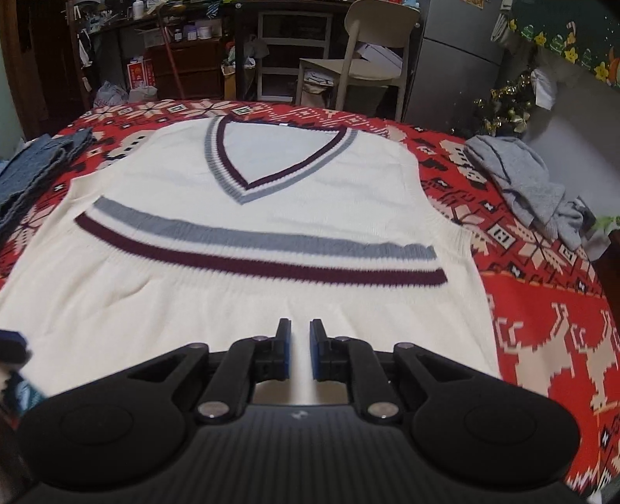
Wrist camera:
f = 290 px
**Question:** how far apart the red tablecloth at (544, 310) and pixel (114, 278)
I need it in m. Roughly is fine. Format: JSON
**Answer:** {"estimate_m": 0.39}

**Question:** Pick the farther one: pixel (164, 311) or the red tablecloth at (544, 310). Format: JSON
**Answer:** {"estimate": "red tablecloth at (544, 310)"}

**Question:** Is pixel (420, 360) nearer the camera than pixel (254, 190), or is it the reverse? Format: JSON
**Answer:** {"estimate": "pixel (420, 360)"}

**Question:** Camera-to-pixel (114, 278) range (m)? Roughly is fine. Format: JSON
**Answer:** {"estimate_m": 0.19}

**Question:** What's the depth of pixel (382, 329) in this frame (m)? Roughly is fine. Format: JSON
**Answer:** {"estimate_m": 0.18}

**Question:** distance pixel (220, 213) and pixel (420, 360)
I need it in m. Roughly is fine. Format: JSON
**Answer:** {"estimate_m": 0.22}

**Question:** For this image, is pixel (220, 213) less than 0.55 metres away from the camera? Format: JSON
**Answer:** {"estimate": true}

